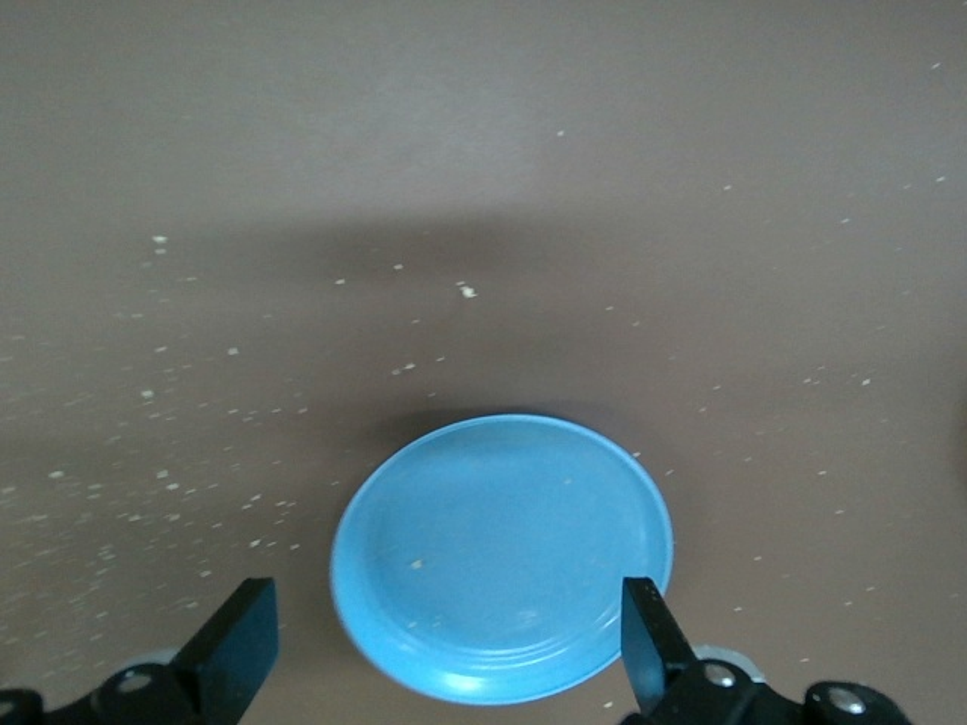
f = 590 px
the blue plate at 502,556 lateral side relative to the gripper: right
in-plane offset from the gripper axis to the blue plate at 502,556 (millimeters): right 18, then down 70
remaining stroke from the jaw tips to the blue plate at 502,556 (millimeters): 190
